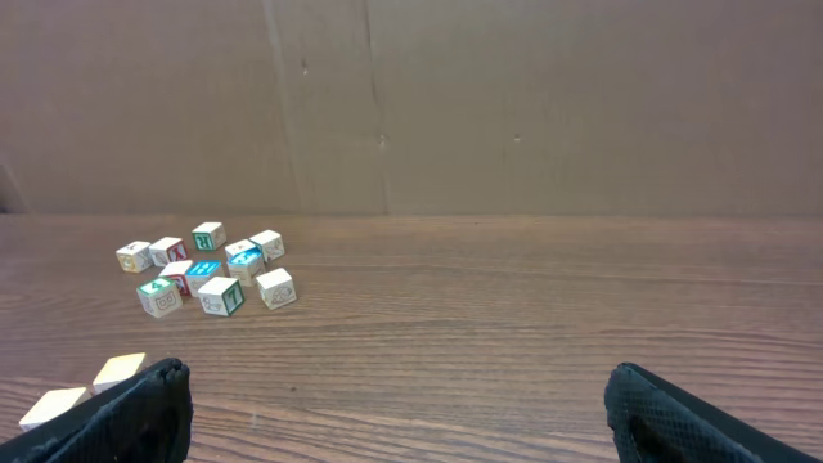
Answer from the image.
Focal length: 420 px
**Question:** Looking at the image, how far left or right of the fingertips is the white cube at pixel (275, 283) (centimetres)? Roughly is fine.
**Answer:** To be in line with the white cube at pixel (275, 283), the fingertips should slide 14 centimeters left.

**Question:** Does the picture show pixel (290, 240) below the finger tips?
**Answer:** No.

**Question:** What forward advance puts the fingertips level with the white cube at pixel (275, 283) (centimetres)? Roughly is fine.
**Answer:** Projected onto the approach axis, the distance from the fingertips to the white cube at pixel (275, 283) comes to 30 centimeters.

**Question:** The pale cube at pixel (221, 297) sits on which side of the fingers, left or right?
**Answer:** Horizontally, the pale cube at pixel (221, 297) is offset from the gripper to the left.

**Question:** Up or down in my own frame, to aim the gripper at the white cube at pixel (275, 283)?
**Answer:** In the end effector's frame, pointing straight at the white cube at pixel (275, 283) requires the gripper to move down.

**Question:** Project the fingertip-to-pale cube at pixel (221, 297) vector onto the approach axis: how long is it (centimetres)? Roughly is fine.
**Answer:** The forward distance from the fingertips along the gripper's axis to the pale cube at pixel (221, 297) is 29 centimeters.

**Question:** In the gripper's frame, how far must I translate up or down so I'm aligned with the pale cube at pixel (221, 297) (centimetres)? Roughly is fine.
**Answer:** In the gripper's own frame, the vertical correction needed to align with the pale cube at pixel (221, 297) is 17 centimeters down.

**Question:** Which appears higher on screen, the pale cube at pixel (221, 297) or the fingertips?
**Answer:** In the image, the pale cube at pixel (221, 297) appears higher than the fingertips.

